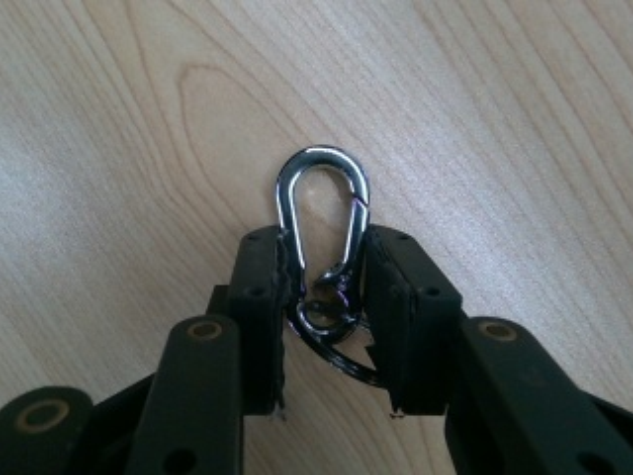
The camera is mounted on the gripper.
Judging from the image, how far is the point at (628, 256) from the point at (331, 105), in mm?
Around 89mm.
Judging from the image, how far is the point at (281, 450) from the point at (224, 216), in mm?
Around 64mm.
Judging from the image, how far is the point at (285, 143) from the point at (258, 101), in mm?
Around 13mm.
